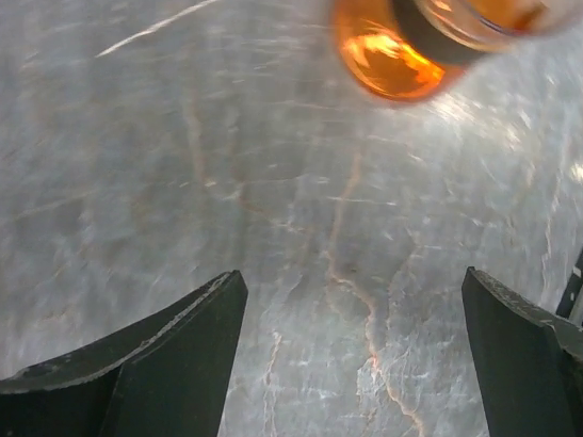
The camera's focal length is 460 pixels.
How far apart are pixel (255, 312) and pixel (342, 414) in real space, point to point?
A) 0.093 metres
B) 0.154 metres
A
In this picture, how far from the camera is pixel (68, 348)?
A) 0.193 metres
B) 0.134 metres
C) 0.280 metres
C
What's the spatial distance between pixel (517, 312) and pixel (134, 397)?
A) 0.170 metres
B) 0.079 metres
C) 0.116 metres
D) 0.054 metres
B
Tell me the distance between pixel (50, 244) and pixel (191, 344).
A) 0.199 metres
B) 0.111 metres
A
Depth of pixel (191, 344) from the viewer?
A) 0.211 metres
B) 0.074 metres
C) 0.105 metres
D) 0.149 metres
C
Find the depth of pixel (134, 397).
A) 0.035 metres
B) 0.053 metres
C) 0.121 metres
D) 0.080 metres
D
